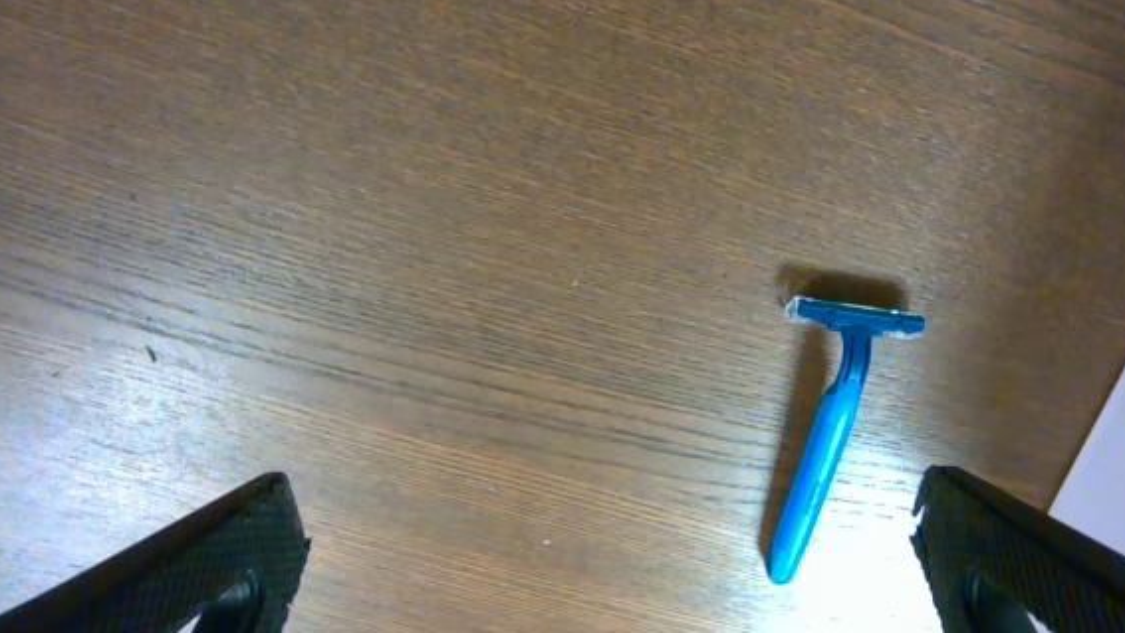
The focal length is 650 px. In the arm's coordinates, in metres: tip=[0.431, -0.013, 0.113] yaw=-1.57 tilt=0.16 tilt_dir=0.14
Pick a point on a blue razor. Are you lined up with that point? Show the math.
Blue razor: pixel (834, 423)
Going straight down, the gripper lands at: (622, 270)
Gap right in the image ≈ 0.070 m
Gap up in the image ≈ -0.048 m
Image right, in the arm's axes = (cos(yaw), sin(yaw)) = (cos(-1.57), sin(-1.57)) = (0.001, -1.000)
Image up, in the arm's axes = (-sin(yaw), cos(yaw)) = (1.000, 0.001)
Move = gap right × image right + gap up × image up = 0.070 × (0.001, -1.000) + (-0.048) × (1.000, 0.001) = (-0.048, -0.070) m
Goal = tip + move = (0.431, -0.013) + (-0.048, -0.070) = (0.383, -0.083) m
Length of the move = √((-0.048)² + (-0.070)²) = 0.085 m
Lined up (within 0.02 m)? 0.085 ≥ 0.02, so no
